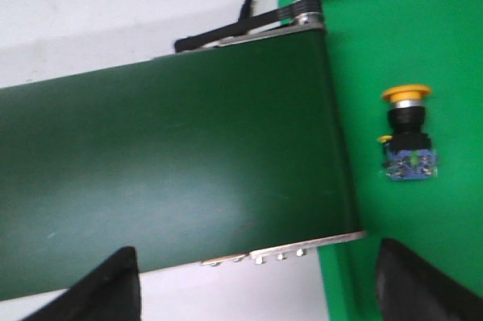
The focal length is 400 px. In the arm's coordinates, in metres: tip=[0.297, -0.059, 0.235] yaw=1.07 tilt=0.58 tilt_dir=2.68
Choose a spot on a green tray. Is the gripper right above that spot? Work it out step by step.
Green tray: pixel (443, 35)
Spot straight below the gripper: (271, 261)
Error right in the picture ≈ 0.161 m
Error up in the picture ≈ 0.194 m
Picture right, in the arm's axes = (cos(yaw), sin(yaw)) = (cos(1.07), sin(1.07)) = (0.480, 0.877)
Picture up, in the arm's axes = (-sin(yaw), cos(yaw)) = (-0.877, 0.480)
Move = error right · picture right + error up · picture up = 0.161 · (0.480, 0.877) + 0.194 · (-0.877, 0.480) = (-0.093, 0.234) m
Target = tip + move = (0.297, -0.059) + (-0.093, 0.234) = (0.204, 0.175) m
Distance to move = √((-0.093)² + 0.234²) = 0.252 m
Lined up (within 0.02 m)? 0.252 ≥ 0.02, so no
